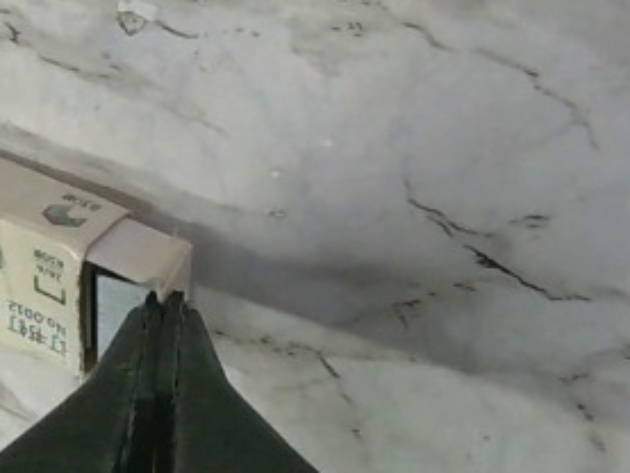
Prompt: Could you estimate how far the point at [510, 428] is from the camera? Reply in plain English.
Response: The z-distance from the camera to the point at [510, 428] is 15.2 cm.

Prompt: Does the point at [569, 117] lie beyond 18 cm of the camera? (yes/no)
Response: no

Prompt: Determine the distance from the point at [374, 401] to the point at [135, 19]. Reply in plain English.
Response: The point at [135, 19] lies at a distance from the point at [374, 401] of about 7.7 cm.

